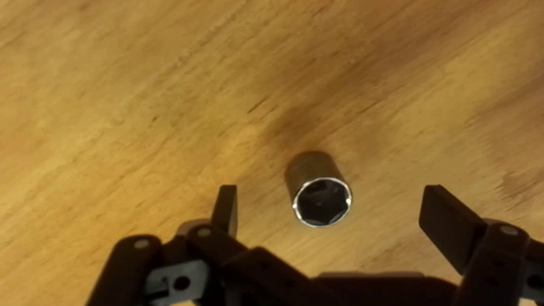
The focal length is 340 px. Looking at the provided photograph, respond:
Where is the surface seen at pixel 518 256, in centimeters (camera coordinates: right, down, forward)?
(6.9, 2.9, 9.6)

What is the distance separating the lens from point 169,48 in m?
0.146

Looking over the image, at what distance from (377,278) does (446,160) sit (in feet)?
0.352

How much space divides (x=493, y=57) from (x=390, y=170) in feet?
0.226

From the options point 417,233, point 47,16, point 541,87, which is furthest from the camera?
point 417,233

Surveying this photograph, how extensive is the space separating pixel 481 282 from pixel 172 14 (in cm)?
14.0

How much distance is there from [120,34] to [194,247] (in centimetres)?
9.4

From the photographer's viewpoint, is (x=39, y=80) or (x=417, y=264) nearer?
(x=39, y=80)

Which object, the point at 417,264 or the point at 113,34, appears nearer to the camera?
the point at 113,34

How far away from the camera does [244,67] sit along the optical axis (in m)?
0.152

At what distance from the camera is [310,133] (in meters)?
0.167

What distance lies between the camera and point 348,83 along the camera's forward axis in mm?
158

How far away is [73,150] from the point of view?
16.1cm

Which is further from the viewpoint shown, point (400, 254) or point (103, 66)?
point (400, 254)

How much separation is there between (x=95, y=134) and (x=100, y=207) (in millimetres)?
39

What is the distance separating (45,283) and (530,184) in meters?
0.272

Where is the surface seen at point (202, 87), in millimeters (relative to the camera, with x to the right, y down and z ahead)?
(-31, -29, 154)

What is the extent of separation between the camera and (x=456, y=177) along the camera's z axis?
0.183 metres

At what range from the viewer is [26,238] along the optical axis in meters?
0.178

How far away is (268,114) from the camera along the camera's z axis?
161mm

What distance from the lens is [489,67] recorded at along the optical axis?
16.0 centimetres

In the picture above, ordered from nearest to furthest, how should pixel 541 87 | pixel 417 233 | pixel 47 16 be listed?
1. pixel 47 16
2. pixel 541 87
3. pixel 417 233

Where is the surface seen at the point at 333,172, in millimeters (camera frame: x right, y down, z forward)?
(28, 9, 156)
